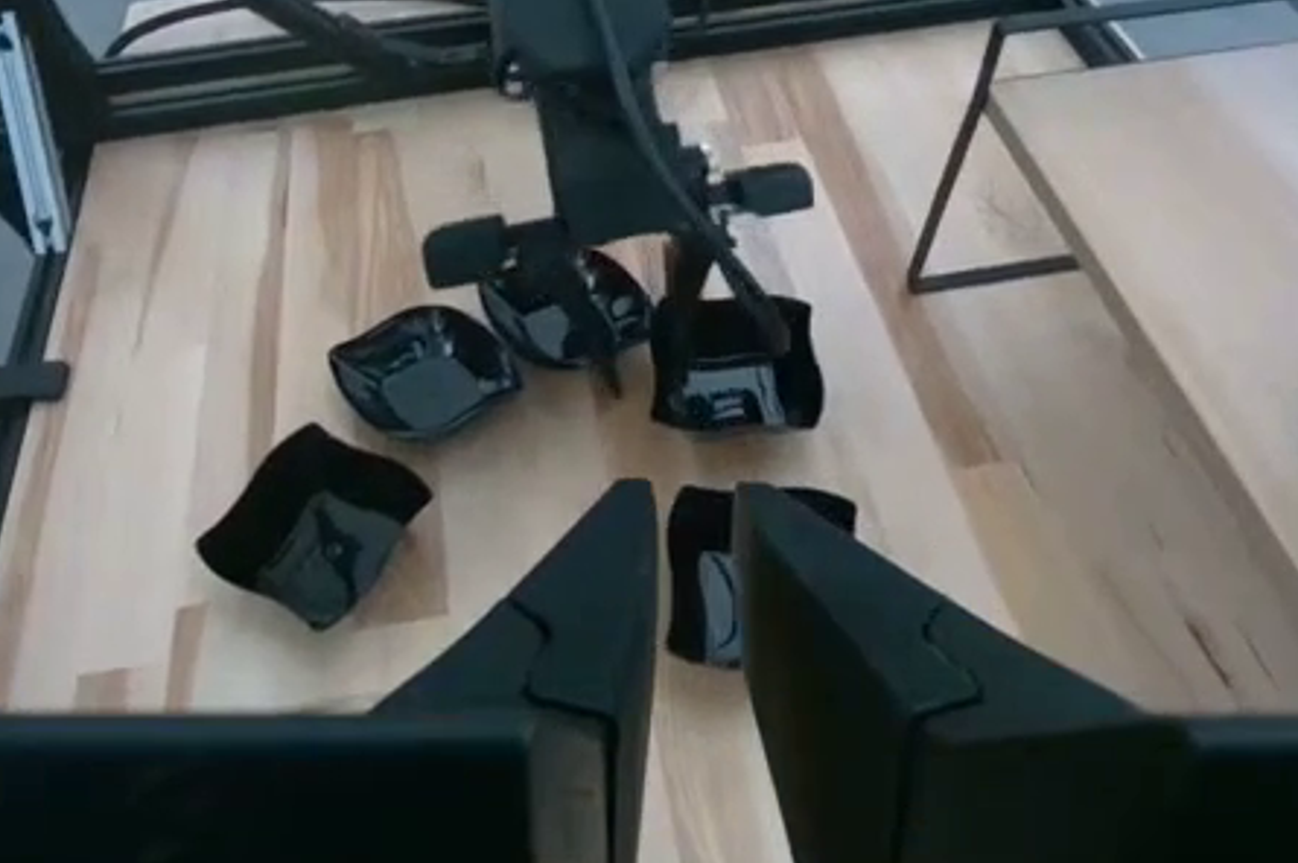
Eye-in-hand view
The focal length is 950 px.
How wide is the pointed black dish near (x=424, y=371), for grasping purposes? Tell me briefly.
Answer:
Something like 8.3 cm.
